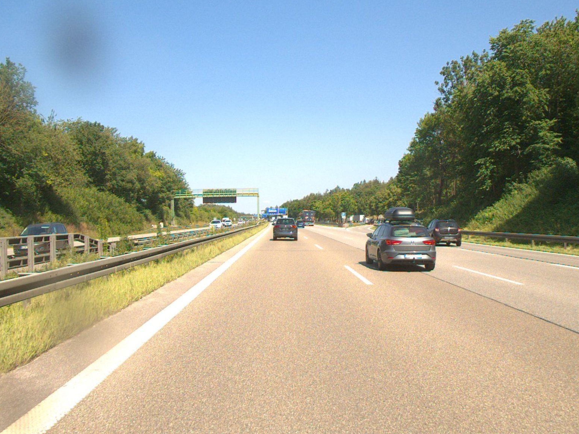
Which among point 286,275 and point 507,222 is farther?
point 507,222

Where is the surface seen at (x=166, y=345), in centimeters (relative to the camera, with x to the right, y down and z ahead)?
(-146, 145, 724)

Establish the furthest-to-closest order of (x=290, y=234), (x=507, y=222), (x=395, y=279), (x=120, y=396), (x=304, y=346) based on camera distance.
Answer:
1. (x=507, y=222)
2. (x=290, y=234)
3. (x=395, y=279)
4. (x=304, y=346)
5. (x=120, y=396)

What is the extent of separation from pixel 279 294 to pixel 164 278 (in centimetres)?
318

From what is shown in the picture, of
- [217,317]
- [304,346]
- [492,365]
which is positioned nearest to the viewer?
[492,365]

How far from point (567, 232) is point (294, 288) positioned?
2742 centimetres

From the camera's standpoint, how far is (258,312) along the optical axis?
986 cm

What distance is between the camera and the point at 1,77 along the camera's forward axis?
6644cm

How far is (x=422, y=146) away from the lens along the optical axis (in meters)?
77.2

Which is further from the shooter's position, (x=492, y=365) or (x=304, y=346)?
(x=304, y=346)

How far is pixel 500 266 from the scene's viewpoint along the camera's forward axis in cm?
1986

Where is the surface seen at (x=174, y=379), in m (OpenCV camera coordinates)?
(-1.08, 1.46, 5.76)

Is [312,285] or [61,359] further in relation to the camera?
[312,285]

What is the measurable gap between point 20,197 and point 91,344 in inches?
2487

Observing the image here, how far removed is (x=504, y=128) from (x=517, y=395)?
53334 millimetres

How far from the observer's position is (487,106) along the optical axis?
184ft

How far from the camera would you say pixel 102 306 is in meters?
9.37

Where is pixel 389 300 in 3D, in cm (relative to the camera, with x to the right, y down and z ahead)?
(188, 150, 1140)

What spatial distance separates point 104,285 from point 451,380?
6.72m

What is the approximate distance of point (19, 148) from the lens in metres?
65.4

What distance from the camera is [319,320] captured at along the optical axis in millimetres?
9096

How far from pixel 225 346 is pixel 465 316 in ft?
13.8

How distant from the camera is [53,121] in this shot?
7842 cm
